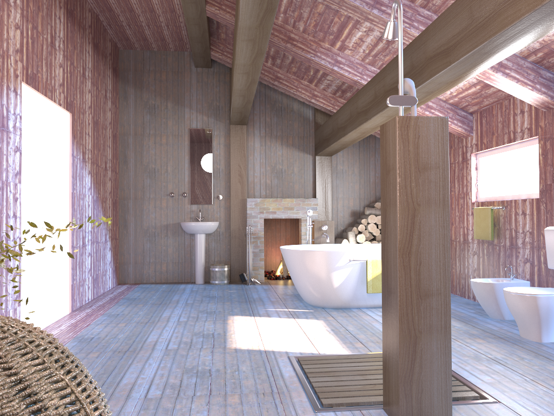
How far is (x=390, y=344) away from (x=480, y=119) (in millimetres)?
3994

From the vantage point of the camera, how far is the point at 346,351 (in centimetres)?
358

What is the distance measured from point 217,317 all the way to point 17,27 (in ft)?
10.2

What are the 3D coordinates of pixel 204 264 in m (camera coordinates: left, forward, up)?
(1.11, 7.33, -0.86)

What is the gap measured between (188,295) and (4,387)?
17.3 feet

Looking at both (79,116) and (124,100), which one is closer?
(79,116)

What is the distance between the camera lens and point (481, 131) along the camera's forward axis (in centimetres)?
550

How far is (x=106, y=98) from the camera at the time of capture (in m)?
6.71

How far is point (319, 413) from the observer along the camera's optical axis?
245cm

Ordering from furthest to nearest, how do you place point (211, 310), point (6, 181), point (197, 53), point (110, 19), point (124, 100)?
1. point (124, 100)
2. point (197, 53)
3. point (110, 19)
4. point (211, 310)
5. point (6, 181)

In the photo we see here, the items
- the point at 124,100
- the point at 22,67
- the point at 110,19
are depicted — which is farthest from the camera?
the point at 124,100

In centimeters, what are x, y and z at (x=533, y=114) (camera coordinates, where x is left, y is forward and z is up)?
(-244, 456, 89)

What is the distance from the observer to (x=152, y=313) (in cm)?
503

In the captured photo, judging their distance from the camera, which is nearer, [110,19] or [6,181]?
[6,181]

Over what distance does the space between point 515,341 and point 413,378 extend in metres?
2.04

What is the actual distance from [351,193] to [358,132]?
2.39 meters

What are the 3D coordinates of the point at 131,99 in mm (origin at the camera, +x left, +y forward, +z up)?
(2264, 7476, 1690)

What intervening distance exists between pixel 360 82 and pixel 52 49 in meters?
3.29

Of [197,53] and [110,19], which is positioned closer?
[110,19]

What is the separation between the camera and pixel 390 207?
2.37 m

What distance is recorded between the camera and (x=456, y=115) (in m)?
5.68

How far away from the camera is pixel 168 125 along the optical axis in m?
7.53

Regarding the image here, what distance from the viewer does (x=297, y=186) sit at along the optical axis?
7739 millimetres
